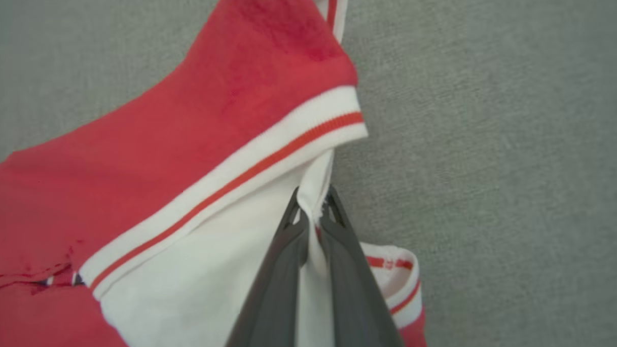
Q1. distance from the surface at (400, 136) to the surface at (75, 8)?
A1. Roughly 25.9 cm

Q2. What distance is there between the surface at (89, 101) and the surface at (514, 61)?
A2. Roughly 25.9 cm

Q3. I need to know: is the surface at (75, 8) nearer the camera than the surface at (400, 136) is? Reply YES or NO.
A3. NO

